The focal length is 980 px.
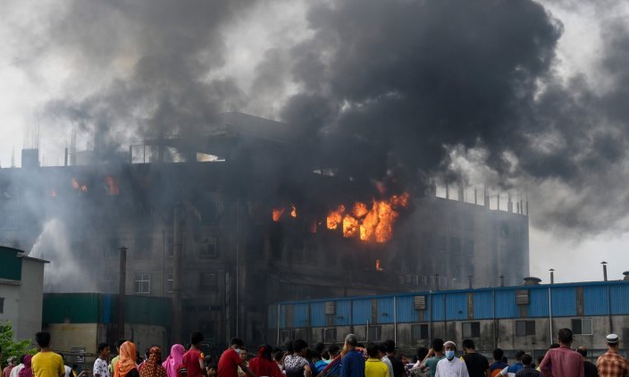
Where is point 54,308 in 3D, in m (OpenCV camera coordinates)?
(-18.32, 8.46, 68.23)

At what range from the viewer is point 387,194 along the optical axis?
73.5 m

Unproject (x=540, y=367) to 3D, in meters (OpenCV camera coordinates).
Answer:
(3.29, 2.61, 14.45)

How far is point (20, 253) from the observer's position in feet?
213

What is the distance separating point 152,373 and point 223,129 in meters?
58.7

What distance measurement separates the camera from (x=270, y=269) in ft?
248

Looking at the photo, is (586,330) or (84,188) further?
(84,188)

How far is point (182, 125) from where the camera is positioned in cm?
7430

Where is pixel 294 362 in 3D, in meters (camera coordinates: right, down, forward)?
(-0.35, 3.01, 16.99)

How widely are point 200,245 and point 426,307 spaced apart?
891 inches

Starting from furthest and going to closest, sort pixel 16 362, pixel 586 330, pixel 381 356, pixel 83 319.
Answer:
pixel 83 319, pixel 586 330, pixel 16 362, pixel 381 356

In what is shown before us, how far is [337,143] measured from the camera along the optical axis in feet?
230

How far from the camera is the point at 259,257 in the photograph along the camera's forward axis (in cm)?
7498

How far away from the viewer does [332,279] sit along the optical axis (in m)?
79.8

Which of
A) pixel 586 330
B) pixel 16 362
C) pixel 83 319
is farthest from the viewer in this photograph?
pixel 83 319

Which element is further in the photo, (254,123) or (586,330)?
(254,123)

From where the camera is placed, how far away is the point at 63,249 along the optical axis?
78.9 metres

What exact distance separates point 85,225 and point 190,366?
63276mm

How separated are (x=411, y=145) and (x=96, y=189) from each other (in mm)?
26434

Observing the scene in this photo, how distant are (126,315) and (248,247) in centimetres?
1079

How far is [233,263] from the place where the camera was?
7500cm

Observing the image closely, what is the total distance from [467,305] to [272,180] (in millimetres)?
20730
